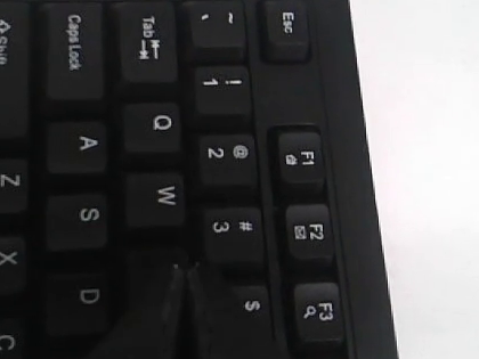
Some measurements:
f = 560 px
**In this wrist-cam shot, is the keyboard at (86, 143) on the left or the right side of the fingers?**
left

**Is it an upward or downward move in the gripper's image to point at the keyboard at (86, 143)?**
up

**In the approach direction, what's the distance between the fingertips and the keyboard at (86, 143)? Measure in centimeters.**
approximately 3.4 centimeters

